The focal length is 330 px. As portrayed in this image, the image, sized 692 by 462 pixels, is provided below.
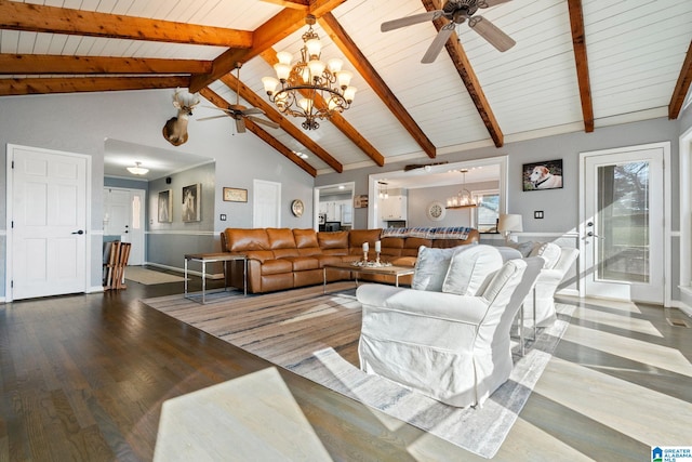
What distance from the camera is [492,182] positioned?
8.98 metres

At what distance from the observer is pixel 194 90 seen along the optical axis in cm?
548

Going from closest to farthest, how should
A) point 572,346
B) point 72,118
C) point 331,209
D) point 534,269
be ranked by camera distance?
point 534,269, point 572,346, point 72,118, point 331,209

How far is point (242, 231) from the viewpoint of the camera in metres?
5.27

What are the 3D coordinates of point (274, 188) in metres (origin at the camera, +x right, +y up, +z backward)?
(-1.74, 1.02, -7.90)

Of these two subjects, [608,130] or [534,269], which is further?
[608,130]

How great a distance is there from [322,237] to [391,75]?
324 cm

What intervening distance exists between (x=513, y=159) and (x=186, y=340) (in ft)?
17.6

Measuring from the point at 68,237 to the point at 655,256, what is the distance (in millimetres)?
8151

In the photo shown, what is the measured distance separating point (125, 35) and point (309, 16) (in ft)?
6.17

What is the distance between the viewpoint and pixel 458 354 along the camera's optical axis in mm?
1744

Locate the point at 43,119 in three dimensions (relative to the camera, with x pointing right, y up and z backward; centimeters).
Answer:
(-415, 153, -448)

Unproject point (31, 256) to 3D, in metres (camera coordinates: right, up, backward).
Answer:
(-4.28, -0.35, -4.44)

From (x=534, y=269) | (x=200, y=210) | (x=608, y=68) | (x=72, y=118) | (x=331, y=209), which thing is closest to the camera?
(x=534, y=269)

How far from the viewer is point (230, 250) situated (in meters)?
5.03

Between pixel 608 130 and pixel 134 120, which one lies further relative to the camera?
pixel 134 120

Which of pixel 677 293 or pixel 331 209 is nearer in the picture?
pixel 677 293

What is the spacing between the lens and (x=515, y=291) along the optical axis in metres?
1.84

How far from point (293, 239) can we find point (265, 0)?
3758 mm

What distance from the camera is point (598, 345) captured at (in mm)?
2705

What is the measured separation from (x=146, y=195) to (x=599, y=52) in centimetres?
1003

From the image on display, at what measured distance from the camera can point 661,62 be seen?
3.75 meters

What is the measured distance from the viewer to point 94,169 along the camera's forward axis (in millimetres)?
4988
